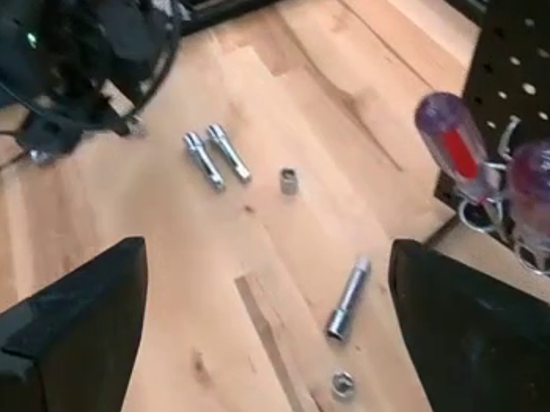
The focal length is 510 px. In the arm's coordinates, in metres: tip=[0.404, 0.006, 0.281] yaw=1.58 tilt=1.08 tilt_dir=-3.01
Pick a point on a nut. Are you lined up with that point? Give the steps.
Nut: pixel (341, 384)
Where the gripper would land, going straight down: below the picture
Error right in the picture ≈ 0.010 m
Error up in the picture ≈ 0.060 m
Picture right, in the arm's axes = (cos(yaw), sin(yaw)) = (cos(1.58), sin(1.58)) = (-0.009, 1.000)
Picture up, in the arm's axes = (-sin(yaw), cos(yaw)) = (-1.000, -0.009)
Move = error right × picture right + error up × picture up = 0.010 × (-0.009, 1.000) + 0.060 × (-1.000, -0.009) = (-0.060, 0.009) m
New position = tip + move = (0.404, 0.006) + (-0.060, 0.009) = (0.344, 0.015) m
Distance to move = √((-0.060)² + 0.009²) = 0.061 m
Lined up (within 0.02 m)? 0.061 ≥ 0.02, so no
